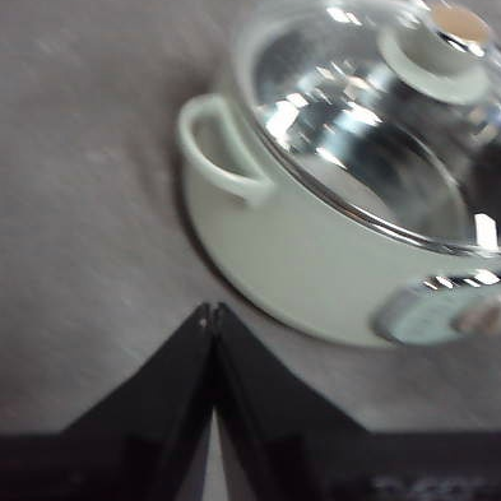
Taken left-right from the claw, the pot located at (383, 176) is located 14 cm right.
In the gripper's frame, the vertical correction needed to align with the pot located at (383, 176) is 7 cm down.
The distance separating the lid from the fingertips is 37 cm.
